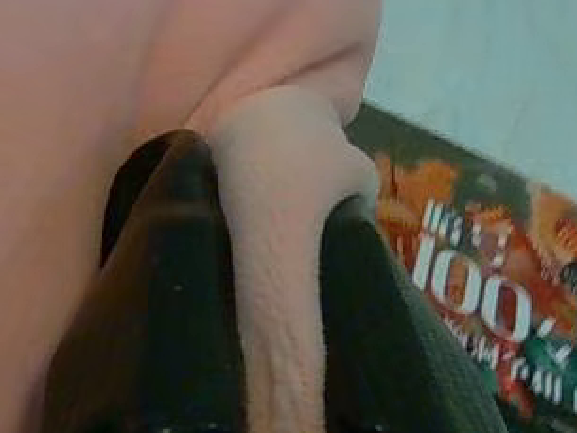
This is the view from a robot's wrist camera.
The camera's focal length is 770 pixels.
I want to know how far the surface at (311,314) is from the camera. Around 6.6 cm.
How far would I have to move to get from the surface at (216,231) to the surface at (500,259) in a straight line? Around 24.0 cm.
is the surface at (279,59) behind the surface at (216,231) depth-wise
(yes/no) Yes.
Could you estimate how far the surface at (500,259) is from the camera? Around 29.6 cm.
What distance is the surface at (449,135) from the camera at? Around 35.3 cm.
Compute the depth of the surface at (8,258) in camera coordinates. Around 7.6 cm.
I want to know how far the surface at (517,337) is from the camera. Around 27.7 cm.
